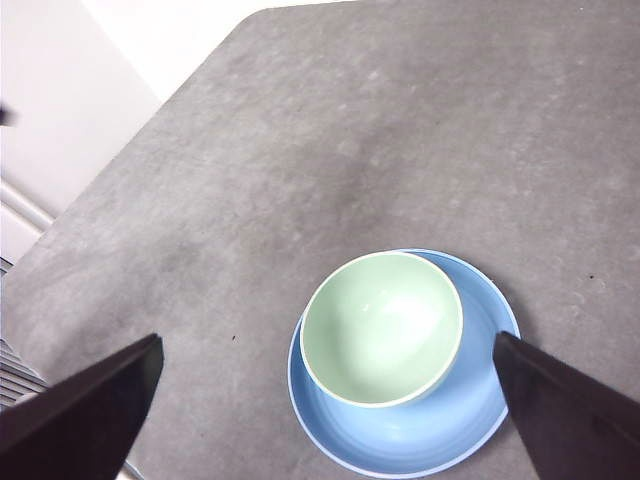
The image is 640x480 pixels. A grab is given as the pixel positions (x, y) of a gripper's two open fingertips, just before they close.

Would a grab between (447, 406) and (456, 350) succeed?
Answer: No

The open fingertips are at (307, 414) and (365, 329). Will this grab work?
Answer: Yes

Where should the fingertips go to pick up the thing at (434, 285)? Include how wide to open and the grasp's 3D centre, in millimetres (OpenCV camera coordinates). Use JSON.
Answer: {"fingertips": [[336, 437], [371, 354]], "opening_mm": 70, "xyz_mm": [21, 125, 364]}

